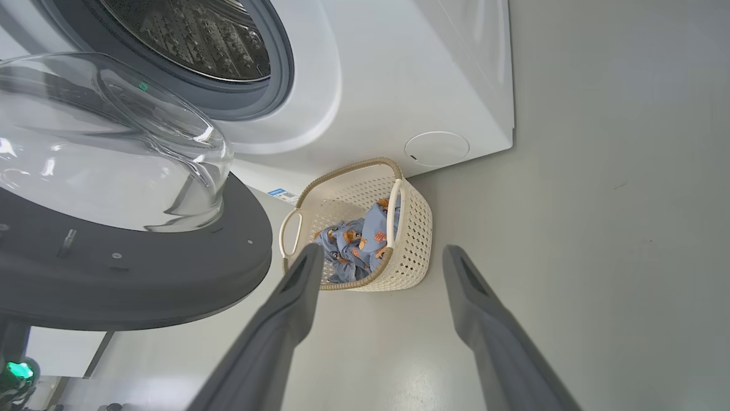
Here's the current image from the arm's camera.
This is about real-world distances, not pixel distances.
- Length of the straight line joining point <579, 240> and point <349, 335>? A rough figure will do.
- The real-world distance between point <579, 240> and point <349, 335> is approximately 42 centimeters.
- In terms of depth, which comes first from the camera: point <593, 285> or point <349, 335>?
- When point <593, 285> and point <349, 335> are compared by distance to the camera, the closer is point <593, 285>.
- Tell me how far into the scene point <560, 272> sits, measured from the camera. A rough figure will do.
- In camera coordinates, point <560, 272> has a depth of 37 centimeters.
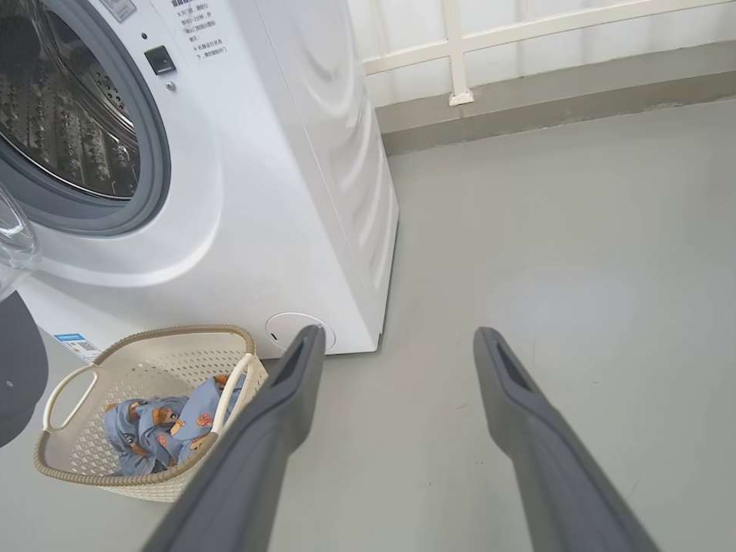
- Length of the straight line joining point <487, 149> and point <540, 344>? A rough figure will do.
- The real-world distance between point <487, 149> and point <540, 344> is approximately 65 centimeters.
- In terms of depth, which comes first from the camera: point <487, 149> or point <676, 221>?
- When point <487, 149> and point <676, 221> are compared by distance to the camera, the closer is point <676, 221>.
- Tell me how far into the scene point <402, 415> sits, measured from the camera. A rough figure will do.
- In camera coordinates, point <402, 415> has a depth of 51 centimeters.
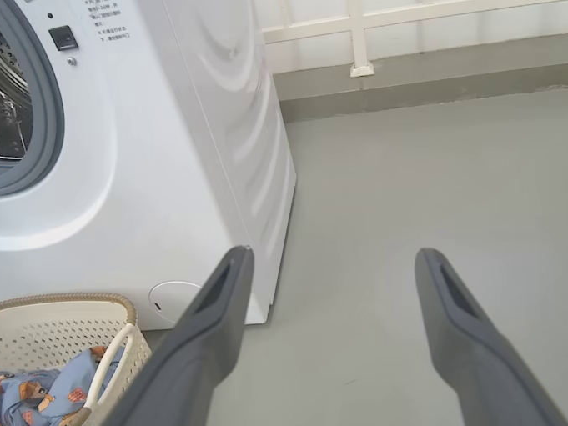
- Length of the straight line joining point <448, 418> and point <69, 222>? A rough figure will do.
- The real-world distance between point <448, 418> and point <69, 222> is approximately 52 centimeters.
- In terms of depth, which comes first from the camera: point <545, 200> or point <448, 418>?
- When point <545, 200> and point <448, 418> are compared by distance to the camera, the closer is point <448, 418>.
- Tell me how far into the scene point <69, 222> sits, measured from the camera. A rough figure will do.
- In camera coordinates, point <69, 222> has a depth of 55 centimeters.
